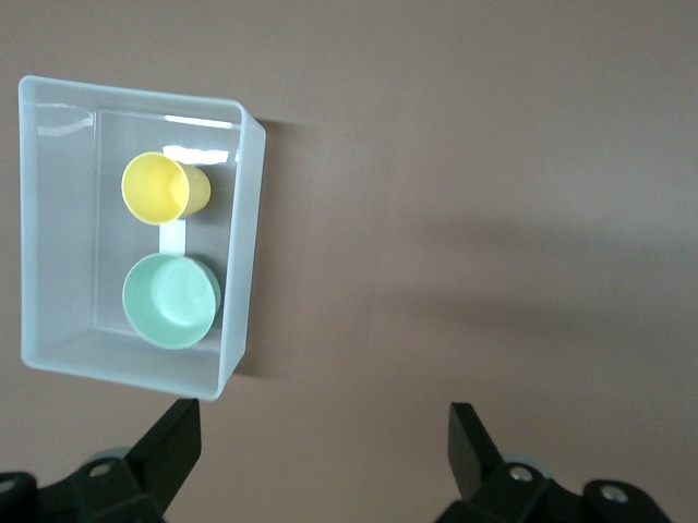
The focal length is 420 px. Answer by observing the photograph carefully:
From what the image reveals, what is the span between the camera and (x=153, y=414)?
0.594 m

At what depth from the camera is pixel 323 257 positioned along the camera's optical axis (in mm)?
533

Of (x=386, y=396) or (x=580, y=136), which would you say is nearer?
(x=580, y=136)

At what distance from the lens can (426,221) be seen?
51.2cm

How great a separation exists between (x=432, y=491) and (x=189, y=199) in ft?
1.610

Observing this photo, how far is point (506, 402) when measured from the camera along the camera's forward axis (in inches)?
21.29

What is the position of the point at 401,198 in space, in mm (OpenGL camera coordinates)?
(60, 81, -511)

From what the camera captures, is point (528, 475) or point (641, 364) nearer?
point (528, 475)

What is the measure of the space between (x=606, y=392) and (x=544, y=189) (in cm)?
26.9

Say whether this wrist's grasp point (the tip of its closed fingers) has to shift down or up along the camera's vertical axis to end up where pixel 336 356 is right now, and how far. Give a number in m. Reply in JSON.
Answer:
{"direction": "down", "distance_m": 0.056}

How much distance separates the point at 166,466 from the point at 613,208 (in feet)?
1.732

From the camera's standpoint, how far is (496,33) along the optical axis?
0.469 metres

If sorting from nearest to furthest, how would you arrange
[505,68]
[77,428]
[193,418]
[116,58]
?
[193,418] → [505,68] → [116,58] → [77,428]

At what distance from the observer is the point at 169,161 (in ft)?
1.586

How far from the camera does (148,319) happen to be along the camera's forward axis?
1.791ft

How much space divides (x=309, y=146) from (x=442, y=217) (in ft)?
0.597

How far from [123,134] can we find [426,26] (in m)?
0.392

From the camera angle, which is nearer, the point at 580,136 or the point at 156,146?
the point at 580,136

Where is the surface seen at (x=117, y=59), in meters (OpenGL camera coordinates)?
(-0.289, 0.255, -0.515)

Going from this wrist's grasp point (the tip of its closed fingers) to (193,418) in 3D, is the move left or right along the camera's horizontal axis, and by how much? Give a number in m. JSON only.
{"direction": "left", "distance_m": 0.044}

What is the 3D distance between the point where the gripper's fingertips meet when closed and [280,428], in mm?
454

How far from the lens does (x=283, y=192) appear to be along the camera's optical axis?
0.524 m

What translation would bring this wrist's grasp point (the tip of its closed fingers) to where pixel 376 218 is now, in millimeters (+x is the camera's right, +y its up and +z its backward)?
(40, 121, -353)

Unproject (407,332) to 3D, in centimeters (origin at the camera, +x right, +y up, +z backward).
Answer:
(7.0, -8.5, -53.8)

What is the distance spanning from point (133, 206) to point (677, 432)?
2.320 ft

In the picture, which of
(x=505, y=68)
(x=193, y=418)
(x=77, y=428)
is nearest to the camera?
(x=193, y=418)

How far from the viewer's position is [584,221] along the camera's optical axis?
495 mm
